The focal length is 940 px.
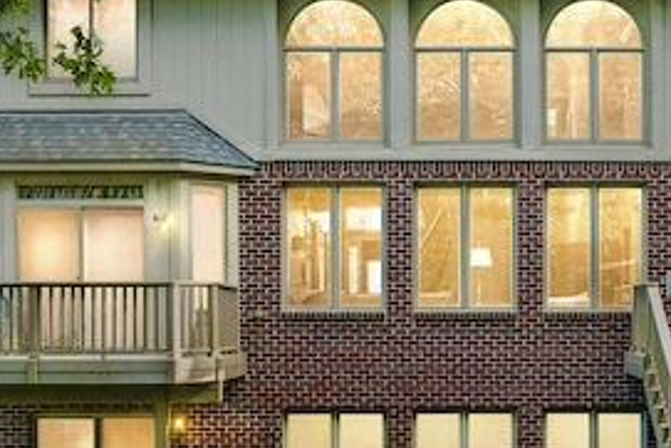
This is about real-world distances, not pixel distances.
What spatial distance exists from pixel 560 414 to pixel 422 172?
4277 mm

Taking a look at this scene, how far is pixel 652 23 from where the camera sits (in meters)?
14.1

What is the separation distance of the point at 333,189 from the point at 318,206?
35 cm

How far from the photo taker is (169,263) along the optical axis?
45.3ft

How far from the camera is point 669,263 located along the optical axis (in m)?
13.8

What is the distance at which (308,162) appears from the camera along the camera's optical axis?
1450 cm

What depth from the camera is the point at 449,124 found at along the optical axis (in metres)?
14.5

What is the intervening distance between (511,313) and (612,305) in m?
1.57

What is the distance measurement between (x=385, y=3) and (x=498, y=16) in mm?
1738

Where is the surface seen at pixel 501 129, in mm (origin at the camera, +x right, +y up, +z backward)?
(2566, 1439, -14388)

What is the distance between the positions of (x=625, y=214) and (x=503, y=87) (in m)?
2.69

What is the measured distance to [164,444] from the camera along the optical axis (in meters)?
12.7

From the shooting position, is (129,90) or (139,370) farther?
(129,90)

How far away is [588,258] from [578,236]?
0.38 m

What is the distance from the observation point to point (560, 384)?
13820 millimetres

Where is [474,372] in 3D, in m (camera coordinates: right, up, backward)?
(2.11, -2.26, -14.00)

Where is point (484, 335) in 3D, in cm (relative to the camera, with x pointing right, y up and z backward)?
(227, -170, -1405)

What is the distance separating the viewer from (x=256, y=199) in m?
14.5

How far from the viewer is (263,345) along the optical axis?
14.3 meters

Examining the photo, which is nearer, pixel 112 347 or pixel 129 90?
pixel 112 347
